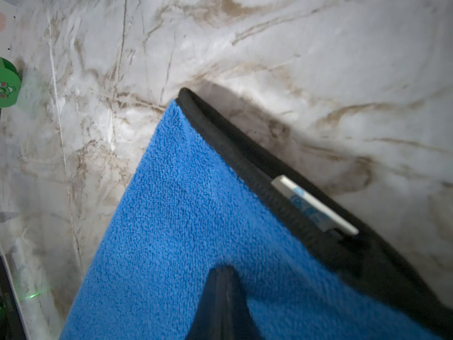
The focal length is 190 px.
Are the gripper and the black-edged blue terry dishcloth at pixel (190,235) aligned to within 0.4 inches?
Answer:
no
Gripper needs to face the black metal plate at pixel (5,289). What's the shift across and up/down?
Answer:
13.0 inches to the left, 7.6 inches down
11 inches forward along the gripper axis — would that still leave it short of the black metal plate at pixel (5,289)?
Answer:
no
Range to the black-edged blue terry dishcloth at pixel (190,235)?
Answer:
4.1 inches
